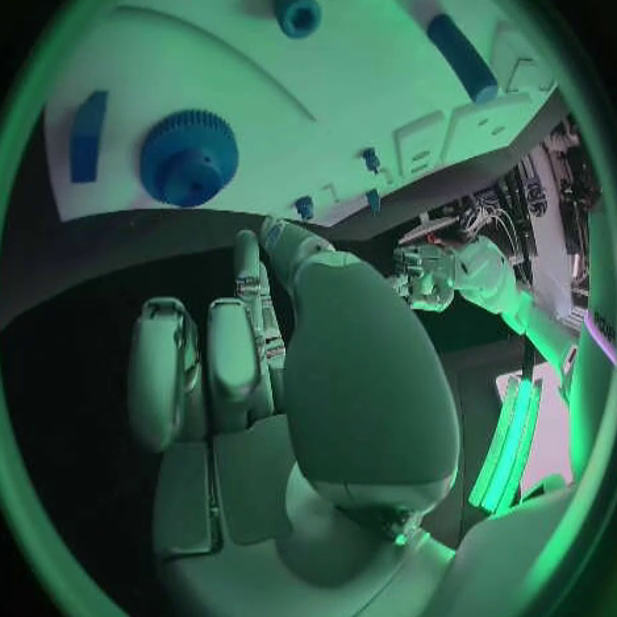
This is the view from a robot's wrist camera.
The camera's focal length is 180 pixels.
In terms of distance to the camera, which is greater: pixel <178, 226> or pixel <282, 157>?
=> Pixel <178, 226>.
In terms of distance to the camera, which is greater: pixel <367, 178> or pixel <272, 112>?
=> Pixel <367, 178>.
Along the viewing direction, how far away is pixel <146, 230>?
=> 13.2cm.
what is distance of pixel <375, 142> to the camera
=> 13.9cm.
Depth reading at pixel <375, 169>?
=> 15.3cm.
